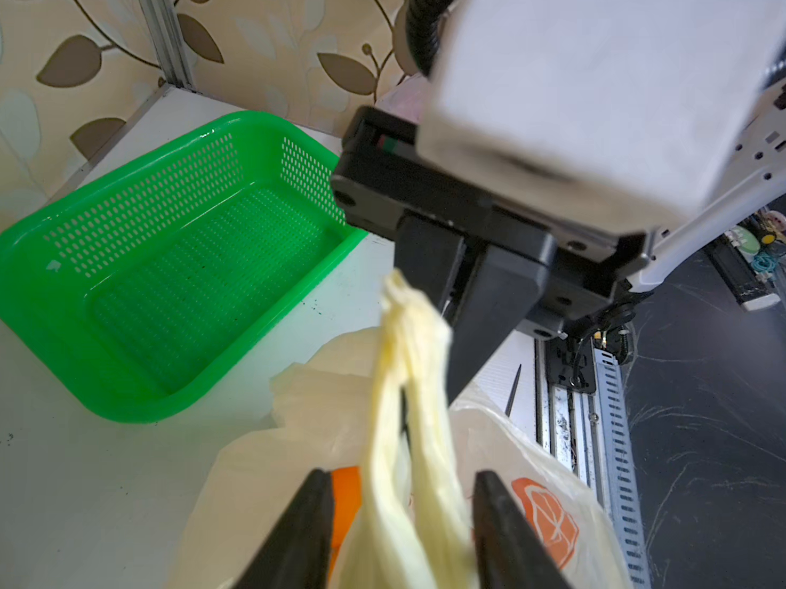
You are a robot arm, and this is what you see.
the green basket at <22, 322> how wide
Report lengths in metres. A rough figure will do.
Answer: Around 0.26 m
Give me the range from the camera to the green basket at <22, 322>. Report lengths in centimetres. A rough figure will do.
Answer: Around 33 cm
